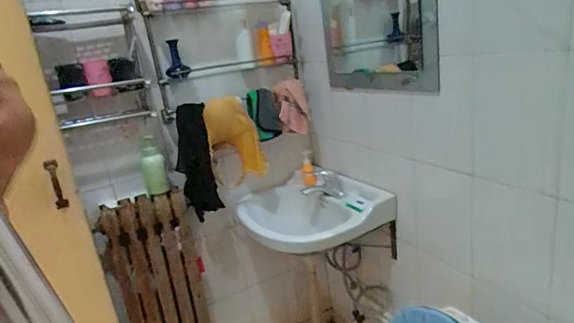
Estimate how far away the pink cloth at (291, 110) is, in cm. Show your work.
Edge pixels: (289, 79), (303, 134)
True size ≈ 22.1 cm
Size in pixels = √((303 − 289)² + (134 − 79)²) = 57 px
Focal length ≈ 390 px
Depth = focal length × true size ÷ size in pixels = 390 × 22.1 ÷ 57 = 151.2 cm
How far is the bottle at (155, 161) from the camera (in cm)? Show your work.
Edge pixels: (148, 135), (158, 194)
True size ≈ 20.7 cm
Size in pixels = √((158 − 148)² + (194 − 135)²) = 60 px
Depth = focal length × true size ÷ size in pixels = 390 × 20.7 ÷ 60 = 134.6 cm
